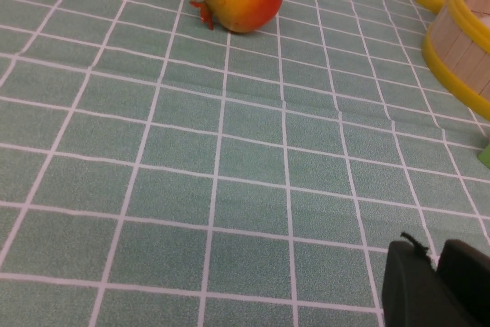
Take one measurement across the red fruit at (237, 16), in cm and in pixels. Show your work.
Physical size ≈ 6.7 cm
Edges: (200, 16), (274, 16)
Size in pixels = 274 − 200 = 74 px
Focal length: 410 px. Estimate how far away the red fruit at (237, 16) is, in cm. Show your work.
Distance from the camera = focal length × physical size / size in pixels = 410 × 6.7 / 74 = 37.1 cm
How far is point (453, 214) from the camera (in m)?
0.294
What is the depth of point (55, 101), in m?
0.264
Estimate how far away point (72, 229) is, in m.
0.207
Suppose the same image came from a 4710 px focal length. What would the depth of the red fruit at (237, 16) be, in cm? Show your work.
Distance from the camera = focal length × physical size / size in pixels = 4710 × 6.7 / 74 = 426.4 cm
